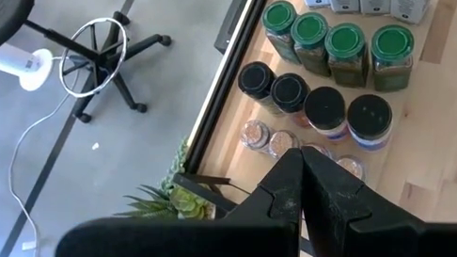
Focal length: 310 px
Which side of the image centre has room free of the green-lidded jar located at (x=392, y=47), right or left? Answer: left
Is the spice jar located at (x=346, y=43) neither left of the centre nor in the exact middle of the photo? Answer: yes
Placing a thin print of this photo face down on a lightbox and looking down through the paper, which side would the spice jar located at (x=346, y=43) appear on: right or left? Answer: left
